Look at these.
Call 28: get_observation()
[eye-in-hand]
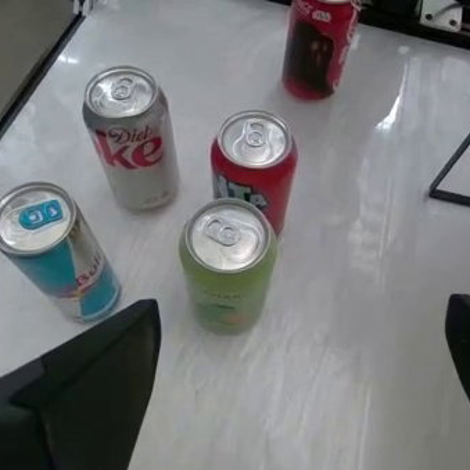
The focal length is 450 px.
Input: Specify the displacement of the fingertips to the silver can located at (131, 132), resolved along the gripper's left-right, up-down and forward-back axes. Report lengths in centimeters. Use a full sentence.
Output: For the tool tip to get to the silver can located at (131, 132), move it 11.0 centimeters left, 2.0 centimeters up and 25.0 centimeters forward.
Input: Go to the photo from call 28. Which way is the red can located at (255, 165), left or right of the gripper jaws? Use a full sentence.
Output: The red can located at (255, 165) is positioned to the gripper's left.
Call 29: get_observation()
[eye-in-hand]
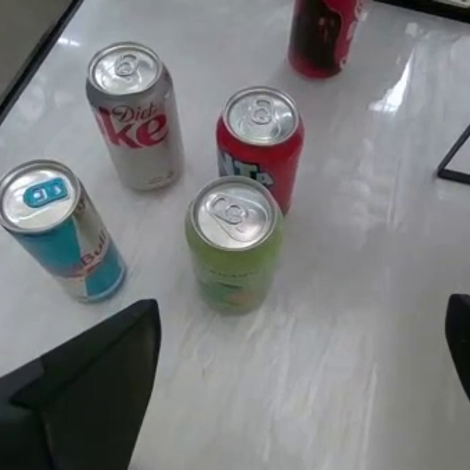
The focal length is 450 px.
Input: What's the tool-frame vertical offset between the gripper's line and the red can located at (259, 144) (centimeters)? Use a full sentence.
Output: In the end effector frame, the vertical misalignment between the approach axis and the red can located at (259, 144) is 1.5 centimeters up.
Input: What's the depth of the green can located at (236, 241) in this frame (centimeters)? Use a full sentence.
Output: In this image, the depth of the green can located at (236, 241) is roughly 28.1 centimeters.
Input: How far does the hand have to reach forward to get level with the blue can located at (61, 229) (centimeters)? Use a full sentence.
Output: The remaining forward travel before the fingers are even with the blue can located at (61, 229) is 16.2 centimeters.
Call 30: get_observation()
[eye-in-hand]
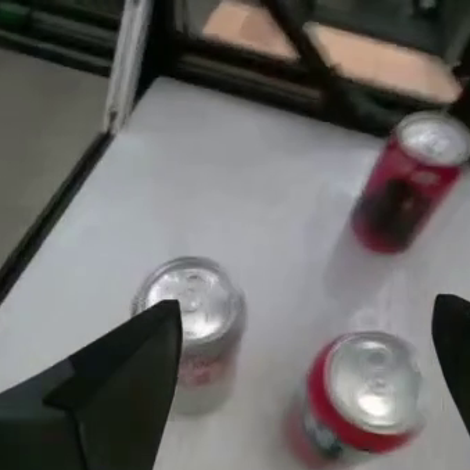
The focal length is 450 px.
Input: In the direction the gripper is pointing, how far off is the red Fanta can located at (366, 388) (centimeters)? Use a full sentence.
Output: Looking down the gripper's axis, the fingertips are behind the red Fanta can located at (366, 388) by 9.6 centimeters.
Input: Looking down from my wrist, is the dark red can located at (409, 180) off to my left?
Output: No.
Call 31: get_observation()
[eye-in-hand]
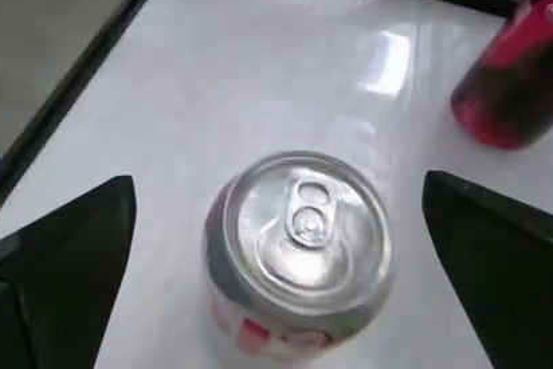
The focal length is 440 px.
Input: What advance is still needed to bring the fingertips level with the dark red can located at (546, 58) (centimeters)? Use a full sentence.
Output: The axial distance from the jaws to the dark red can located at (546, 58) is 14.9 centimeters.
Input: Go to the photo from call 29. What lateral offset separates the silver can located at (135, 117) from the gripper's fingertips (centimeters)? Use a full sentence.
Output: The arm's lateral step to align the jaws with the silver can located at (135, 117) is 10.7 centimeters left.
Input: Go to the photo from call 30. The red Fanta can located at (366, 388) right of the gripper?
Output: Yes.
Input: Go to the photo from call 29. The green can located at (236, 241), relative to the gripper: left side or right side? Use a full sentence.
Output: Horizontally, the green can located at (236, 241) is offset from the gripper to the left.
